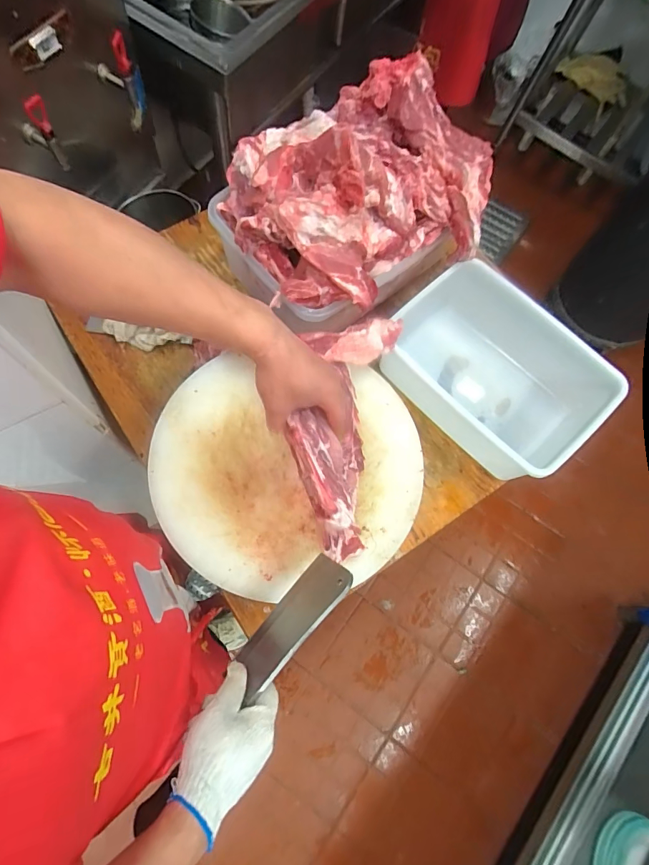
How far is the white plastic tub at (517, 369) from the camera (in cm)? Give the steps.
Endpoints: (413, 297), (581, 446)
Physical span: about 39.6 cm
Span in pixels = sqrt((581 - 413)^2 + (446 - 297)^2) = 225 px
Focal length: about 410 px
Distance = focal length * physical span / span in pixels = 410 * 39.6 / 225 = 72.2 cm
